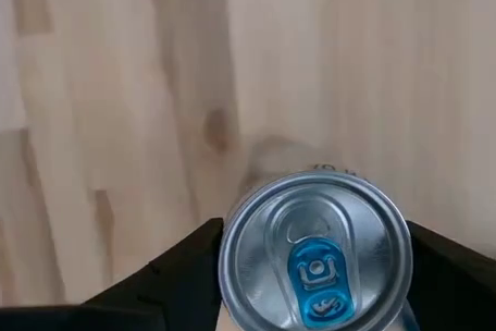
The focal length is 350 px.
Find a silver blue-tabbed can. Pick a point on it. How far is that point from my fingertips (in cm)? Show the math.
Where the fingertips would meet: pixel (321, 233), depth ≈ 10.9 cm
Silver blue-tabbed can: pixel (315, 266), depth ≈ 9.2 cm
Forward = object depth - fingertip depth = 9.2 - 10.9 = -1.7 cm
Right of the fingertips ≈ -0.3 cm
Down from the fingertips ≈ 0.6 cm
Distance = √(forward² + right² + down²) = √((-1.7)² + (-0.3)² + 0.6²) = 1.8 cm
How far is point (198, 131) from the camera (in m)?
0.27
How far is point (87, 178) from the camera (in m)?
0.28
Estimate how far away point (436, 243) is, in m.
0.09
